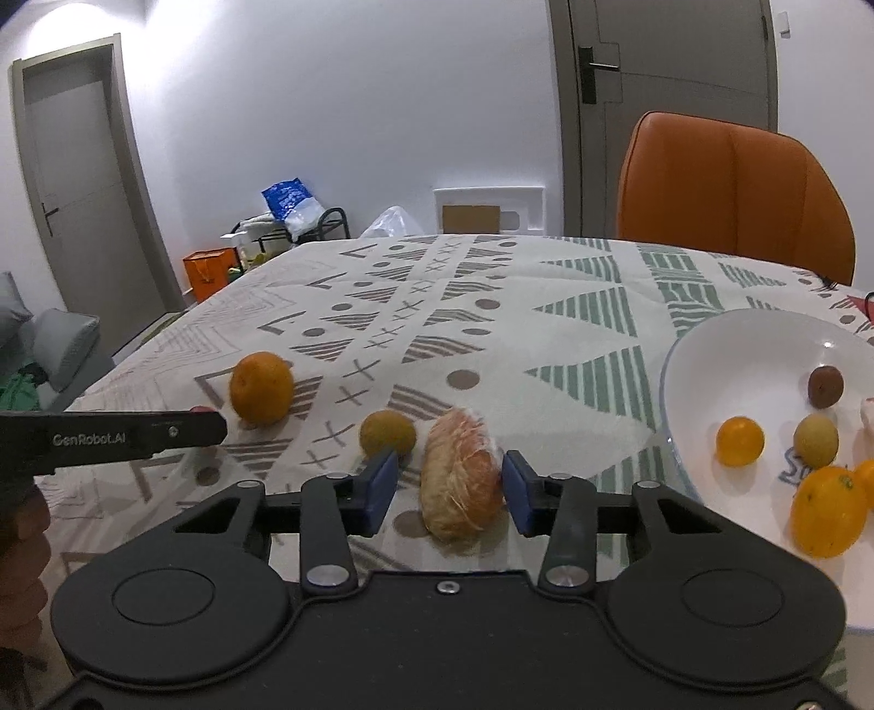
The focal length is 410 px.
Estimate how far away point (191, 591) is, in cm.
4.5
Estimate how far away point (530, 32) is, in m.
1.133
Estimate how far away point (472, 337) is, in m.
0.268
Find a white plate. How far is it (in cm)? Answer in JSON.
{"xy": [738, 350], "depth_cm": 19.1}
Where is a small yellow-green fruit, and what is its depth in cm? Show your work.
Pixel: (388, 433)
Endpoints: (358, 434), (416, 432)
Apparent span = √((416 - 358)² + (434 - 432)²) = 58 px
Actual span ≈ 2.8 cm
Depth = focal length · actual span / apparent span = 410 · 2.8 / 58 = 19.8 cm
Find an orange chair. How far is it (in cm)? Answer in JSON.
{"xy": [732, 191], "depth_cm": 52.7}
